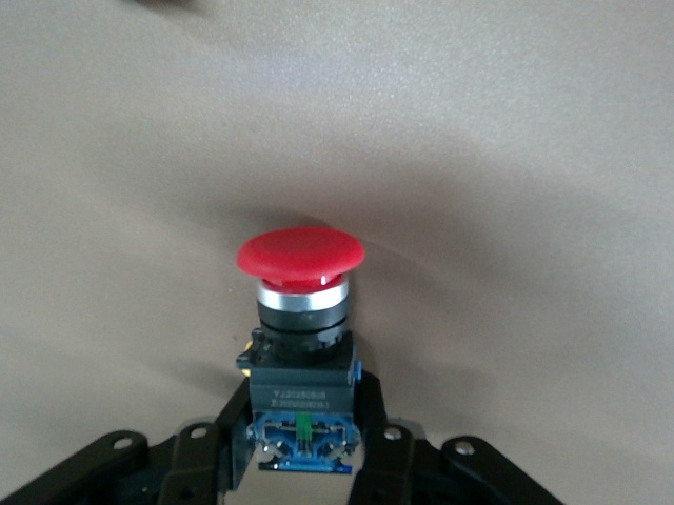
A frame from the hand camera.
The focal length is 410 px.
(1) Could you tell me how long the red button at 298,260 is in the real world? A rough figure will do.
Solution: 4 cm
